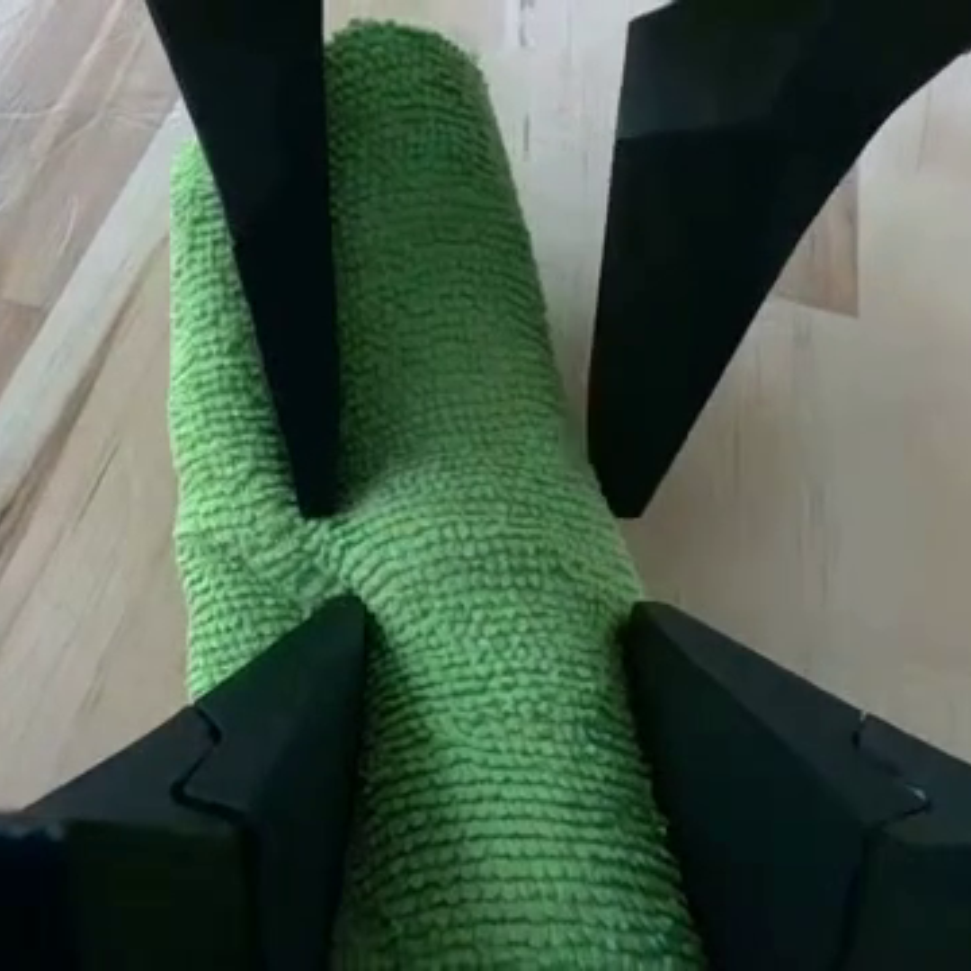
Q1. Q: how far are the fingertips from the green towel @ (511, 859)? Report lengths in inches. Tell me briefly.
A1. Right now, the green towel @ (511, 859) is 1.1 inches from the gripper tips.

